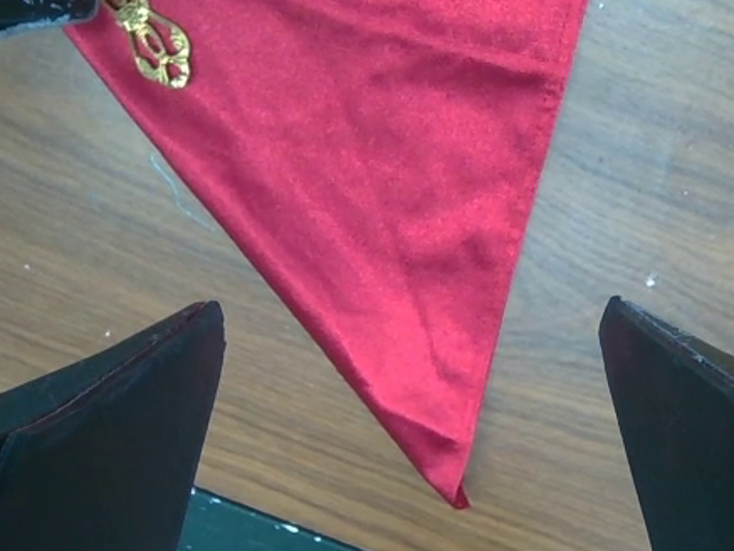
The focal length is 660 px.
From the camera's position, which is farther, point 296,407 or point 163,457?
point 296,407

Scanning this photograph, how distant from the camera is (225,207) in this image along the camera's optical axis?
296 mm

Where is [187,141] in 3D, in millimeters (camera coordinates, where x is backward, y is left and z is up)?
(-287, 77, 58)

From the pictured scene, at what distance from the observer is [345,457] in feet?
1.142

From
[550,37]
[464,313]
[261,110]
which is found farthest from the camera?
[464,313]

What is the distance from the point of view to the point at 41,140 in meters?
0.300

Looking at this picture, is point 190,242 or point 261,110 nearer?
point 261,110

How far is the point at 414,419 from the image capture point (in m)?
0.317

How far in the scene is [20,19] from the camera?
226 millimetres

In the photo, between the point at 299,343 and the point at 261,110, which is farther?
the point at 299,343

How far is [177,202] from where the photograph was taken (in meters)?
0.304

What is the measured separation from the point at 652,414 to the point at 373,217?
0.189m

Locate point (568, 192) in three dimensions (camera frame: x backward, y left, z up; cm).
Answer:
(-27.8, -8.7, 3.6)

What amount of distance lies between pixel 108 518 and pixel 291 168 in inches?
8.06

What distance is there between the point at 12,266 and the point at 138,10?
14.1 centimetres

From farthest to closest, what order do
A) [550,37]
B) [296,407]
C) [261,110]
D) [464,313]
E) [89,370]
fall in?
1. [296,407]
2. [464,313]
3. [261,110]
4. [550,37]
5. [89,370]

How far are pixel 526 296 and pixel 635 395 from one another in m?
0.176

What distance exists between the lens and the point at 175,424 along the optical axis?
0.125m

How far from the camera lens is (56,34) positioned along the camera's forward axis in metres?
0.280

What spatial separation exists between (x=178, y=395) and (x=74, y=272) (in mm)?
225

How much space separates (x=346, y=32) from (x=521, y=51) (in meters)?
0.071

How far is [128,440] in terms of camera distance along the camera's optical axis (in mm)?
106

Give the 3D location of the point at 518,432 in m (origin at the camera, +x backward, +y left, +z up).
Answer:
(-0.329, -0.076, -0.078)
